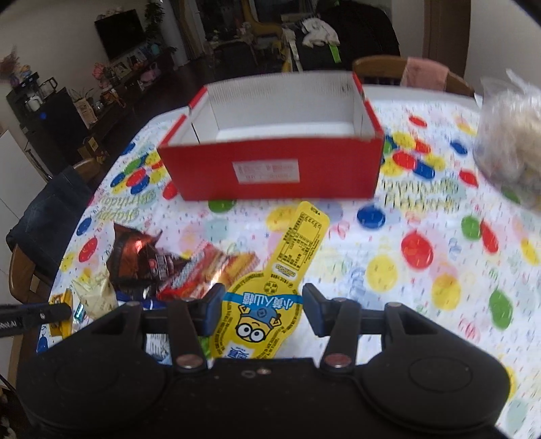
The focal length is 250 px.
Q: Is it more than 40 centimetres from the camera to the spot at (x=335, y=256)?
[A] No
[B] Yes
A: A
